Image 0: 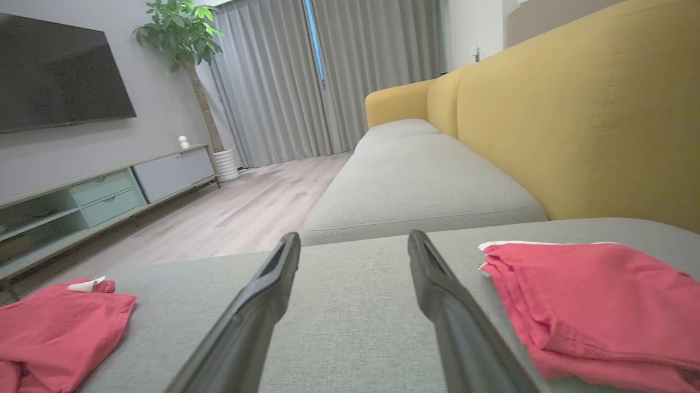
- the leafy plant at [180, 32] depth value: 261 centimeters
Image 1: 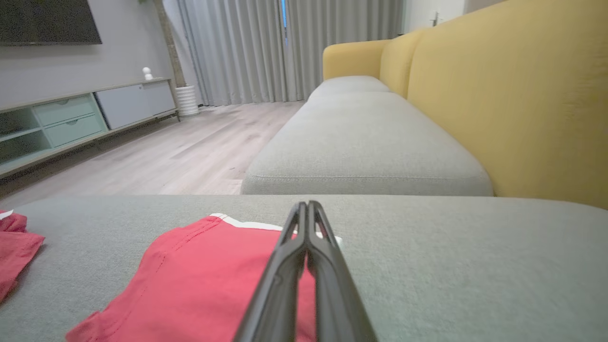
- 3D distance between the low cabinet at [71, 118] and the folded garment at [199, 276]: 229 centimeters
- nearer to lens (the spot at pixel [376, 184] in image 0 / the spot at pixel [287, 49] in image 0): the spot at pixel [376, 184] in image 0
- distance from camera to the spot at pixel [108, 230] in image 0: 226 centimeters
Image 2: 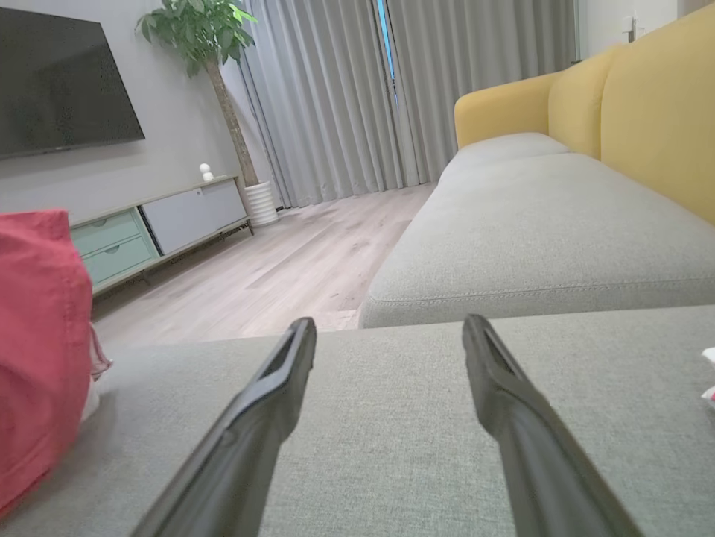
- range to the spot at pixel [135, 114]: 265 centimeters
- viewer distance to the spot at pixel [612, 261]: 46 centimeters
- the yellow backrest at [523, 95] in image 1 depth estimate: 42 centimeters
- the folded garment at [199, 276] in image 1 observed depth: 15 centimeters
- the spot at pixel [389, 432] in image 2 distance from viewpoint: 24 centimeters
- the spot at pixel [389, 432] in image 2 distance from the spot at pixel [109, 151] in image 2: 283 centimeters
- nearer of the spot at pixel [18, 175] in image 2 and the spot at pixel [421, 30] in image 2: the spot at pixel [18, 175] in image 2
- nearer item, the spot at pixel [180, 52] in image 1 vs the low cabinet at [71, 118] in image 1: the low cabinet at [71, 118] in image 1
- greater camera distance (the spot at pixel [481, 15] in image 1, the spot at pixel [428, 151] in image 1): the spot at pixel [481, 15] in image 1
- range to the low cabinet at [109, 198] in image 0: 184 centimeters
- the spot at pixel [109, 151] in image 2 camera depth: 244 centimeters
